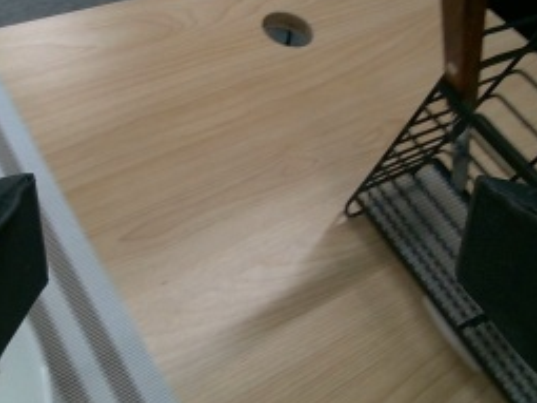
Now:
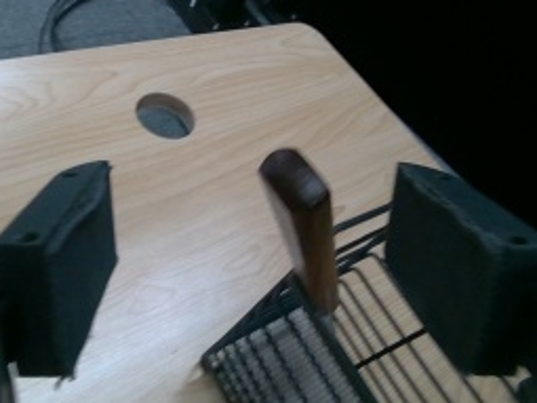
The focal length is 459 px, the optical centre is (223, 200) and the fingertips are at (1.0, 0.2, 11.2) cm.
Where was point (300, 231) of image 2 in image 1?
out of view
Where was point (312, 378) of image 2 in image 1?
[443, 225]
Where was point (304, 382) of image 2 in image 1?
[436, 227]
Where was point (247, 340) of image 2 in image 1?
[379, 191]
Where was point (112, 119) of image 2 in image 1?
[244, 34]
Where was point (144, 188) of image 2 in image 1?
[278, 85]
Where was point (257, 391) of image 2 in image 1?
[398, 230]
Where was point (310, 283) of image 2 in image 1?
[463, 74]
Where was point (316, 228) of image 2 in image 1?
out of view
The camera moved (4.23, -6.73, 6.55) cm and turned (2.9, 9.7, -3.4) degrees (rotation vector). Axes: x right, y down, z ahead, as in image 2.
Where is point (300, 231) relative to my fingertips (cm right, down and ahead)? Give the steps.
Match in image 1: out of view, so can't triangulate
Estimated depth ≈ 10.3 cm
Right of the camera = (x − centre x) × depth ÷ focal length = (300 − 223) × 10.3 ÷ 459 = 1.7 cm
Down from the camera = (y − centre y) × depth ÷ focal length = (231 − 200) × 10.3 ÷ 459 = 0.7 cm
Offset = (right, down, depth) − fingertips = (1.7, 0.7, 10.3) − (1.0, 0.2, 11.2) = (0.7, 0.5, -0.9) cm
If I closed now, would that point be between the fingertips? yes
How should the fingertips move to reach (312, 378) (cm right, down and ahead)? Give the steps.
Match in image 1: (443, 225)
Lens distortion: small
Without the rotation = (443, 225) rotated by (-2.9, -9.7, 3.4) degrees = (352, 256)
Disparity in y = 256 − 378 = -122 px
Pixels from centre = 256 − 200 = 56 px
Depth = (focal length × move down − pixels from centre × move ahead) ÷ disparity = (459 × (-6.73) − 56 × 6.55) ÷ (-122) = (-3089.07 − 366.8) ÷ (-122) = -3455.87 ÷ (-122) = 28.3 cm
Right of the camera = (x − centre x) × depth ÷ focal length = (312 − 223) × 28.3 ÷ 459 = 5.5 cm
Down from the camera = (y − centre y) × depth ÷ focal length = (378 − 200) × 28.3 ÷ 459 = 11.0 cm
Offset = (right, down, depth) − fingertips = (5.5, 11.0, 28.3) − (1.0, 0.2, 11.2) = (4.5, 10.8, 17.1) cm
If I closed now, would that point be between the fingertips? no
